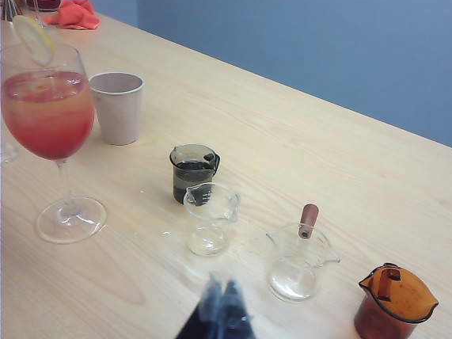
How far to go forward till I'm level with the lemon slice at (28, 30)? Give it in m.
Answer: 0.269 m
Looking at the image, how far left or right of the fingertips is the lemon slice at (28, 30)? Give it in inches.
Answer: left: 8.1 in
